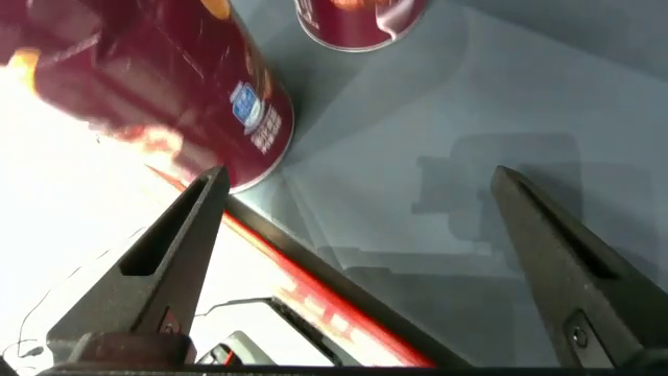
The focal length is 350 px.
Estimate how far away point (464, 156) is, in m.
0.15
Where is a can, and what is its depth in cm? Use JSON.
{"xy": [351, 25], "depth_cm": 15.1}
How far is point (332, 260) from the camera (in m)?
0.14
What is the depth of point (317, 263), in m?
0.14
